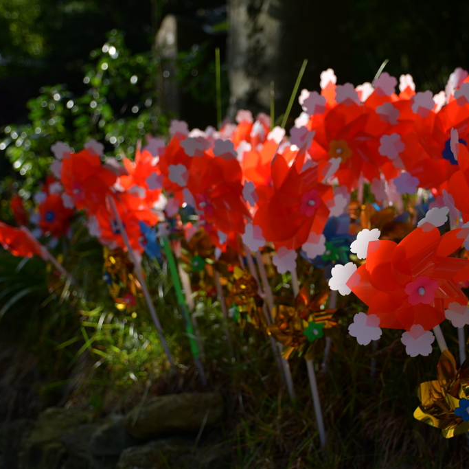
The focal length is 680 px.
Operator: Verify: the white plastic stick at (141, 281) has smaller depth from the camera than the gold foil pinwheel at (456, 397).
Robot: Nope
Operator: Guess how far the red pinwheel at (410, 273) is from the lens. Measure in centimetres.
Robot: Approx. 69.1 centimeters
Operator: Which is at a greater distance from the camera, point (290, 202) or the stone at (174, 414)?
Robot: The stone at (174, 414)
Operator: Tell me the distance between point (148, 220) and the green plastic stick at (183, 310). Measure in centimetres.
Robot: Approx. 16.5 centimeters
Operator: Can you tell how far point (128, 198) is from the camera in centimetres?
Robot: Approx. 112.9 centimeters
